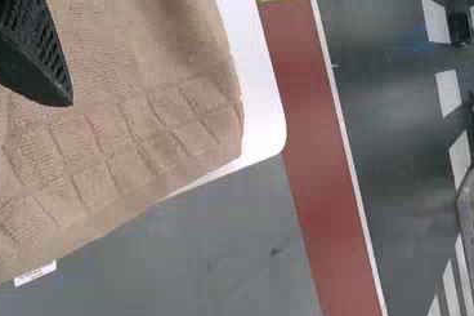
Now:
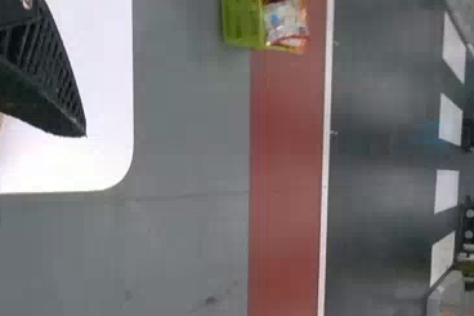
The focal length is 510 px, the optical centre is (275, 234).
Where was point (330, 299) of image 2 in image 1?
[372, 225]
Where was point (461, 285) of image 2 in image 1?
out of view
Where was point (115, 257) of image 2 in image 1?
[189, 233]
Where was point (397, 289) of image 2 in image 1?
[428, 200]
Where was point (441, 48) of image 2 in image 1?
out of view
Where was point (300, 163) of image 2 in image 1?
[314, 103]
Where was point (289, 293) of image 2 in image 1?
[336, 228]
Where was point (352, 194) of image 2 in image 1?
[366, 119]
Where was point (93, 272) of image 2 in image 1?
[176, 252]
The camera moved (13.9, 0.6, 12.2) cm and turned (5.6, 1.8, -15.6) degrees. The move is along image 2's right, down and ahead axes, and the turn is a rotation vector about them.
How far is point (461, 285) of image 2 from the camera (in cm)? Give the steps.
Same point in image 1: out of view, so can't triangulate
Depth by eye ≈ 821.6 cm
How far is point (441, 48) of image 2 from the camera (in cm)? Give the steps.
Same point in image 1: out of view, so can't triangulate
Depth by eye ≈ 580.7 cm
